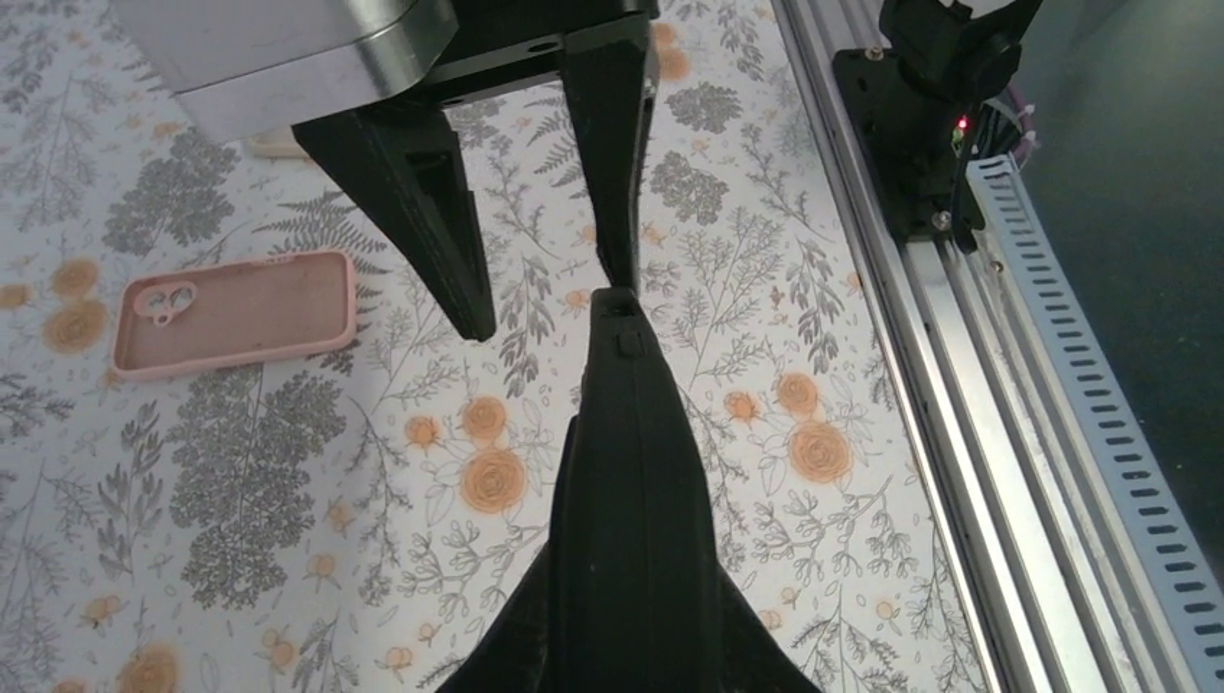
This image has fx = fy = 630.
Distance of the pink case from the lens? (Unit: meters)
0.422 meters
So how long's the pink case? (Unit: meters)
0.154 meters
